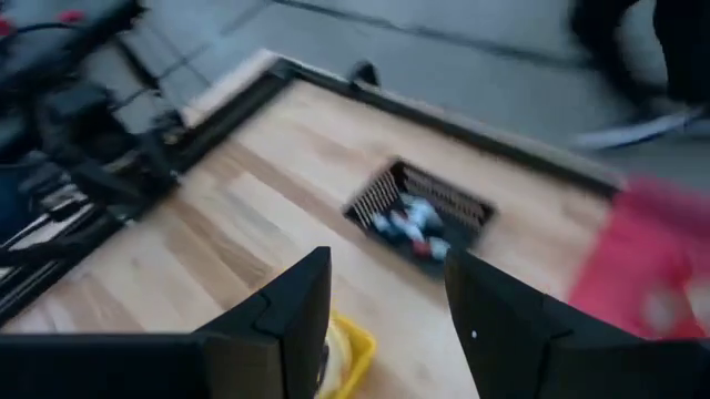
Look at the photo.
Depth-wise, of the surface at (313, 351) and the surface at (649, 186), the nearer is the surface at (313, 351).
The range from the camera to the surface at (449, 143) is 554 mm.
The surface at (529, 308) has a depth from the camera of 68 mm.
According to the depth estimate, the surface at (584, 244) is 417 mm from the camera.
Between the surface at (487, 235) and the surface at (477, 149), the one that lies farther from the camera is the surface at (477, 149).
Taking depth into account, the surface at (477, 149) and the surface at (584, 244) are 194 mm apart.
